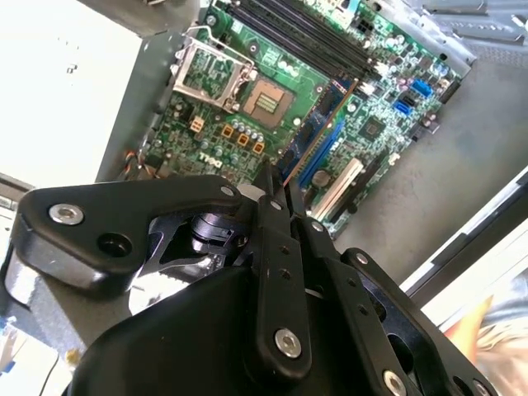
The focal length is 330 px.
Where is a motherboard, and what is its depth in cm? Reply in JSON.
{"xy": [308, 61], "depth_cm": 30.3}
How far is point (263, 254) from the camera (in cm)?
8.5
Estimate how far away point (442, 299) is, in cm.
25.0
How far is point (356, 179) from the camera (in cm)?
36.7
